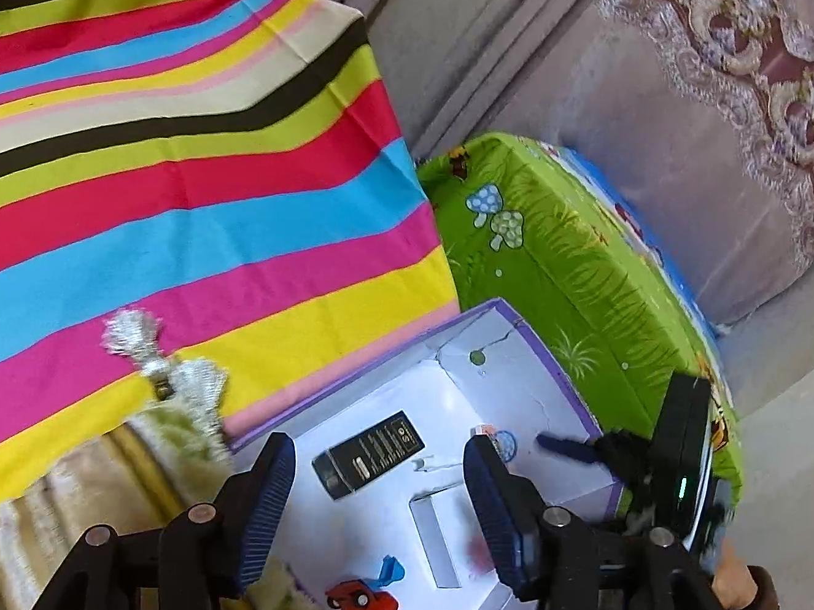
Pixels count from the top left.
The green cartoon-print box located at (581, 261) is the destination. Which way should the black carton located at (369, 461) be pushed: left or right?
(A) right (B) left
(A)

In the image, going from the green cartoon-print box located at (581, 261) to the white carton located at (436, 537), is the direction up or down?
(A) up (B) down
(B)

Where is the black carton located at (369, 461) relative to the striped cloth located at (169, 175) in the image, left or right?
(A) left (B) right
(B)

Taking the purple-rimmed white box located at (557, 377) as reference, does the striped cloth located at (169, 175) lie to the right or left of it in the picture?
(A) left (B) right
(A)

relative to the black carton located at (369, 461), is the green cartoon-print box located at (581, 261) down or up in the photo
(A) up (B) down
(A)

